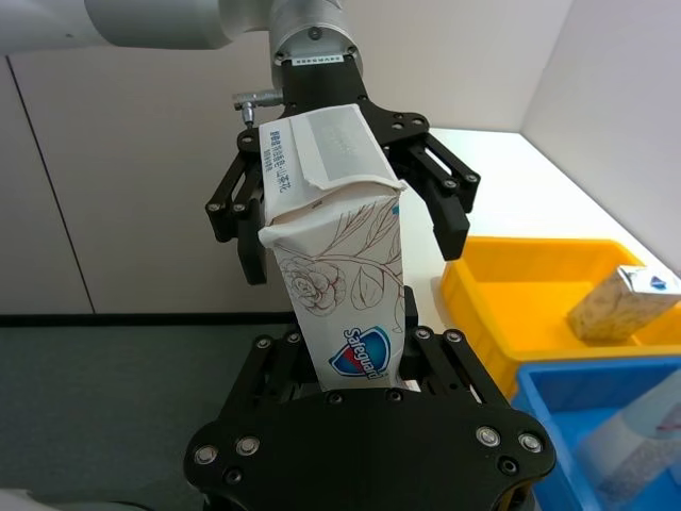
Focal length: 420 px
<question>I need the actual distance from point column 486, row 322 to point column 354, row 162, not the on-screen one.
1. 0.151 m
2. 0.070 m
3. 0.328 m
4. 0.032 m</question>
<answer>3.</answer>
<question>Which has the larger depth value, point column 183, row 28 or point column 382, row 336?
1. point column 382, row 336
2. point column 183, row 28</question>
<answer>2.</answer>
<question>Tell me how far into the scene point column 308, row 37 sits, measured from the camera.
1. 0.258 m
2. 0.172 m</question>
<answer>1.</answer>
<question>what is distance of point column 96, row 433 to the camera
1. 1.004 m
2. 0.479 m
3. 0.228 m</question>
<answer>1.</answer>
